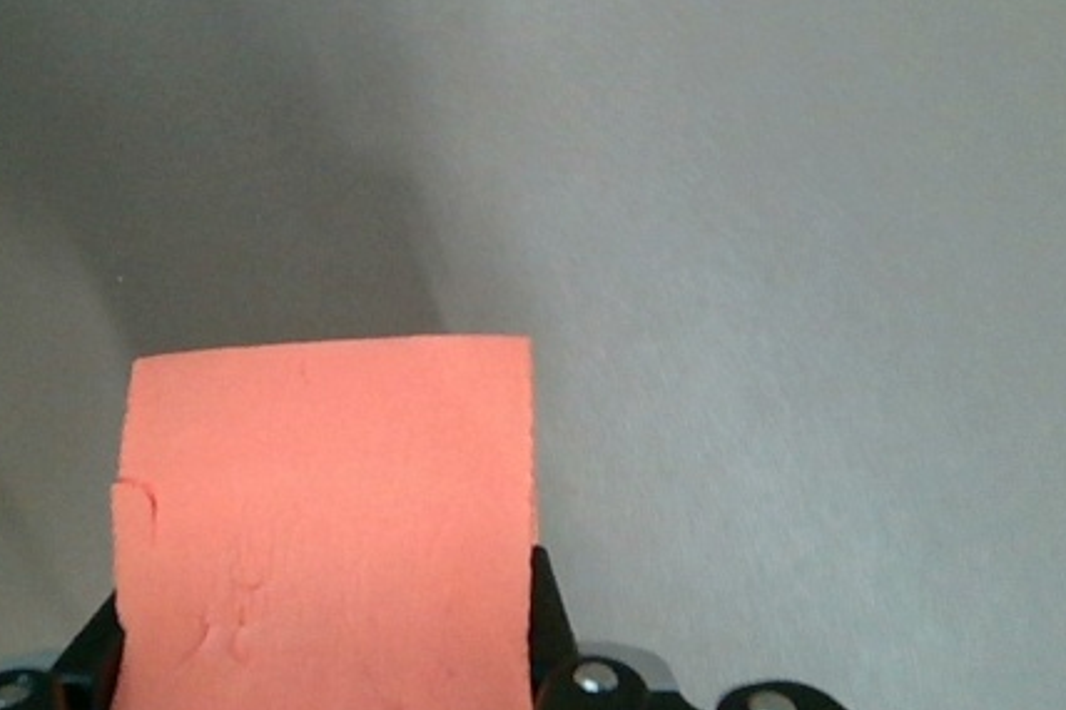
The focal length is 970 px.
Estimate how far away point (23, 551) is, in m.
0.25
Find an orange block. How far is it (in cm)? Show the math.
Location: (327, 497)
Edge pixels: (118, 587), (526, 587)
Apparent size = 526 - 118 = 408 px
Physical size ~ 5.9 cm
Distance from the camera = focal length * physical size / apparent size = 970 * 5.9 / 408 = 14.0 cm
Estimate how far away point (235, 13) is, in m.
0.24
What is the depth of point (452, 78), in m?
0.23
